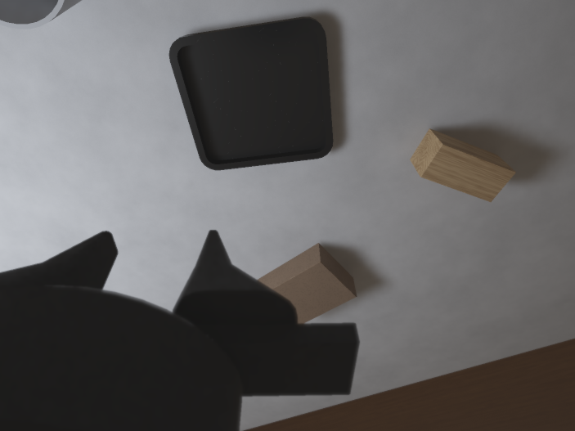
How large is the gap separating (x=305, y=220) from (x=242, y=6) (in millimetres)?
230

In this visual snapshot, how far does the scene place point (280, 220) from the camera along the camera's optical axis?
426 mm

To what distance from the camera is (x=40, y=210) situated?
422 millimetres

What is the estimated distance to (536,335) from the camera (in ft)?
1.793

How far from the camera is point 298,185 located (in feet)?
1.304

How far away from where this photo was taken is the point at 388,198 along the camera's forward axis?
406 mm

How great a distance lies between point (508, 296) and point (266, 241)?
35.0 cm

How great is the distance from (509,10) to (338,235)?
0.272 meters

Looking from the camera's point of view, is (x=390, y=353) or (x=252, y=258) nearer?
(x=252, y=258)

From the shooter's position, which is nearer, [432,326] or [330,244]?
[330,244]

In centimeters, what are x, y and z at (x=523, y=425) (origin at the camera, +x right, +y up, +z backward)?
(132.2, -117.6, -198.0)

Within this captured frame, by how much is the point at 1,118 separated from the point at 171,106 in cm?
17.5

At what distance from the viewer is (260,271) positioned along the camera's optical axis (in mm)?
475

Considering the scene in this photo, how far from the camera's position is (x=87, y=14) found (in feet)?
0.993

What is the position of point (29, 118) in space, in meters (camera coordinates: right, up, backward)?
(-0.260, 0.098, -0.356)

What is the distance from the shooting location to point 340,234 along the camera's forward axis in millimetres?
437

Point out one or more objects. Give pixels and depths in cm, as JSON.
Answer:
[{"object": "block", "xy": [460, 166], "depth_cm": 33.8}, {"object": "box", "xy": [312, 283], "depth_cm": 43.7}, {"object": "tray", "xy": [256, 92], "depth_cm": 33.6}]

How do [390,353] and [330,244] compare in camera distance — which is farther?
[390,353]
